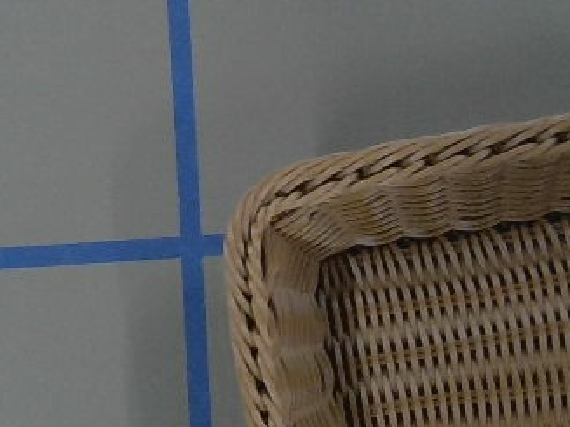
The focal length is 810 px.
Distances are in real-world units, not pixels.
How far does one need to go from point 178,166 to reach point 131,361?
92 mm

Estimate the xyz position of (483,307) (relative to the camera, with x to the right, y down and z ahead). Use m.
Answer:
(0.084, 0.040, 0.355)

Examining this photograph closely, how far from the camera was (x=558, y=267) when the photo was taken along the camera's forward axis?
355 mm

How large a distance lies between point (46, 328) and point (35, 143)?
3.39 inches

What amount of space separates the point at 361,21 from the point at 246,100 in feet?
0.206

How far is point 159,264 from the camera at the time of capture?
1.196ft

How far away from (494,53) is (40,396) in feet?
0.842

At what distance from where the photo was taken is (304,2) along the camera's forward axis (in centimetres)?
37.6

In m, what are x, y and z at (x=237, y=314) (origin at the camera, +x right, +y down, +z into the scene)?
(-0.018, 0.038, 0.300)

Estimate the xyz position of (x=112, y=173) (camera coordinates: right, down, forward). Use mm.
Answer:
(-79, -19, 367)

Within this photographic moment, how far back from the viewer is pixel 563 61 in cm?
37.7

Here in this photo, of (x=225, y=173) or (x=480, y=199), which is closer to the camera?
(x=480, y=199)

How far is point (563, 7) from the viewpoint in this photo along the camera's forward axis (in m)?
0.379

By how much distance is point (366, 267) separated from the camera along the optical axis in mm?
354

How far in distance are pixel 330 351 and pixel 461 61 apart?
0.142 meters

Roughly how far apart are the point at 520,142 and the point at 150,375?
184 millimetres

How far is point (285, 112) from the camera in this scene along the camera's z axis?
37.2 centimetres

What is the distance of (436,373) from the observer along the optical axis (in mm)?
351

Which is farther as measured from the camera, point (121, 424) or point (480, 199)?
point (121, 424)

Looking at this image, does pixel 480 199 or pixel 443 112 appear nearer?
pixel 480 199

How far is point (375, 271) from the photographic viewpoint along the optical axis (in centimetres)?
35.5
